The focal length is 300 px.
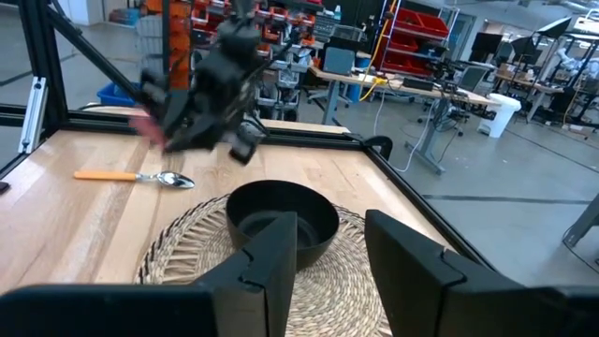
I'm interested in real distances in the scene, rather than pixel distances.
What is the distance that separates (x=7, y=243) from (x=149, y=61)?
2.554 m

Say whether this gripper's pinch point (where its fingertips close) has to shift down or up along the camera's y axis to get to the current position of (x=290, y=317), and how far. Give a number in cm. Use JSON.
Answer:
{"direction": "down", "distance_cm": 15.0}

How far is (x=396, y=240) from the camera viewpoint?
0.079 m

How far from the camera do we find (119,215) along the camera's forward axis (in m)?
0.444

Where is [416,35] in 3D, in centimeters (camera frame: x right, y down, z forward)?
(179.4, -210.8, 468.1)

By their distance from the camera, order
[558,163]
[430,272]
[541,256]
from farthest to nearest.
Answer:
[558,163]
[541,256]
[430,272]

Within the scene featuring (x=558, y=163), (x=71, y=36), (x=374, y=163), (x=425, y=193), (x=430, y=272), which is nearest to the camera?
(x=430, y=272)

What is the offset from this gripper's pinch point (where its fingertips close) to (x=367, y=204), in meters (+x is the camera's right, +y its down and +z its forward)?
(0.122, 0.050, 0.494)

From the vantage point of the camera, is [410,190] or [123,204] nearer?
[123,204]

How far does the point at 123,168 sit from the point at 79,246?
208 mm

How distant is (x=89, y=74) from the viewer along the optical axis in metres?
3.423

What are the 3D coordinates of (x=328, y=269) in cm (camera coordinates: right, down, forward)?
(3.8, 13.8, 42.2)

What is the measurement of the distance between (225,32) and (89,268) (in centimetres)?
34.5

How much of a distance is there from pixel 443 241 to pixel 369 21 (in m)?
4.454

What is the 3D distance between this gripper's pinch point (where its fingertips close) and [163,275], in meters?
0.327

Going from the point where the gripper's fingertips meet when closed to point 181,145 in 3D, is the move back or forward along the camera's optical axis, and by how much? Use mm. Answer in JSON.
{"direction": "forward", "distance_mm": 276}

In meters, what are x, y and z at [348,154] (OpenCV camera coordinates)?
(0.128, -0.041, 0.813)

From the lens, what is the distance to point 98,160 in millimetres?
564

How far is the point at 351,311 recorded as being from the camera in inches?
14.48

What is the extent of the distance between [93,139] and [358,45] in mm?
2183

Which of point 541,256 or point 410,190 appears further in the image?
point 541,256

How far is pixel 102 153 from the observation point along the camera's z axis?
586 millimetres

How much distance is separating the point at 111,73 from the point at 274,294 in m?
0.699

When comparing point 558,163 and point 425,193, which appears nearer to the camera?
point 425,193

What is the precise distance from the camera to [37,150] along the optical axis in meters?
0.553

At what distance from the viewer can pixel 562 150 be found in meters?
4.620

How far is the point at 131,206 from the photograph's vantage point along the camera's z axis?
46.8cm
